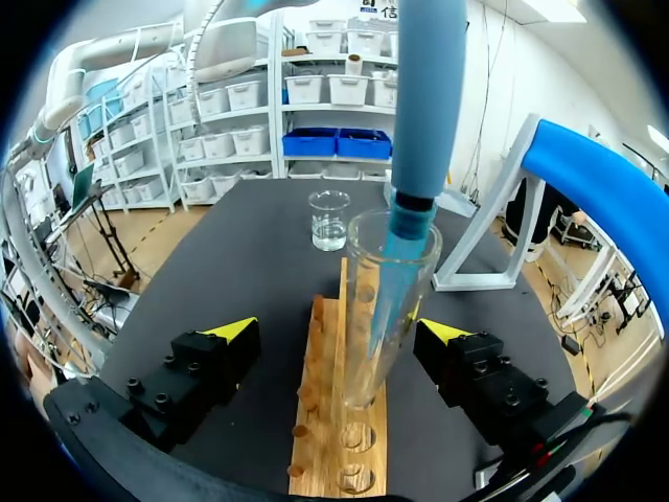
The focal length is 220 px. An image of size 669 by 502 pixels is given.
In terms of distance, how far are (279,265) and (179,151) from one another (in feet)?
8.719

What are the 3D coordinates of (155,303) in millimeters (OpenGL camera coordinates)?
(-289, -93, -248)

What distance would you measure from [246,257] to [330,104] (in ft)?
4.947

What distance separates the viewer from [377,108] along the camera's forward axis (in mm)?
1411

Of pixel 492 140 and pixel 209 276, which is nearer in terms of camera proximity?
pixel 209 276

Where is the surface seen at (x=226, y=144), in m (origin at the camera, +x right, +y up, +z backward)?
(-1.001, 0.886, -1.636)

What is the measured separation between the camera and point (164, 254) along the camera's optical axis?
145.7 centimetres

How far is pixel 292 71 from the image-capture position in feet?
5.102

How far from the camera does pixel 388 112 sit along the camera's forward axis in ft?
4.688

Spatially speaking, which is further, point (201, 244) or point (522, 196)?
point (522, 196)

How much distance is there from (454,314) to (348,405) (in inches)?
8.46

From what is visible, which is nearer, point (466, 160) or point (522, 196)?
point (522, 196)

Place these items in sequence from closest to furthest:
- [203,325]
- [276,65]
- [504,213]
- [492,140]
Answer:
[203,325]
[276,65]
[492,140]
[504,213]

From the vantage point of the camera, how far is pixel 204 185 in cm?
181.4

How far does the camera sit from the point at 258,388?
183mm

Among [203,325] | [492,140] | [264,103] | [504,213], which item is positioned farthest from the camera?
[504,213]

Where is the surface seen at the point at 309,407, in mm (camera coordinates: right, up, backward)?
(-26, -147, -159)

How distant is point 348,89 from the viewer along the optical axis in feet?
4.200

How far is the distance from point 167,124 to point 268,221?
2.119 metres

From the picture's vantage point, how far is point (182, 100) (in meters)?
1.296

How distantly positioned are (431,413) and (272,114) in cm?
187.1

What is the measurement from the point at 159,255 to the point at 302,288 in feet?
6.179

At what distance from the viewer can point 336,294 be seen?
29.5 cm
